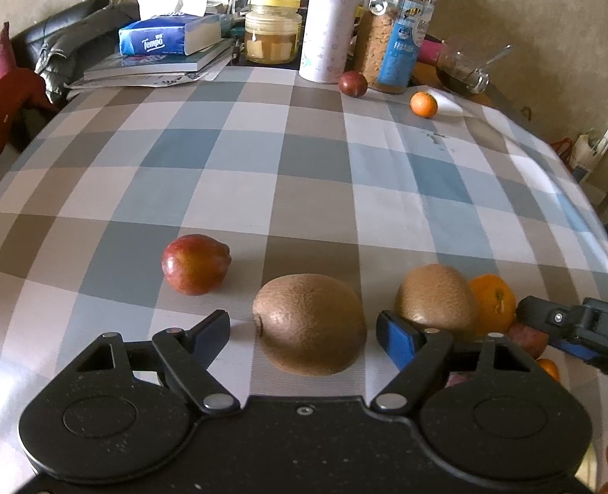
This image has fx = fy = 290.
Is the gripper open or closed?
The gripper is open, with its two fingers apart.
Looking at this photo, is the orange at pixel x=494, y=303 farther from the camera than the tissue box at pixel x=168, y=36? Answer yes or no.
No
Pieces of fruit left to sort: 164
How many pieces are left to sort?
164 pieces of fruit
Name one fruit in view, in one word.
Kiwi
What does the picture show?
A gripper reaches toward a brown kiwi on a checkered tablecloth, with other fruit nearby and jars and a tissue pack at the far end.
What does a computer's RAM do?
RAM temporarily holds the data and programs a computer is using.
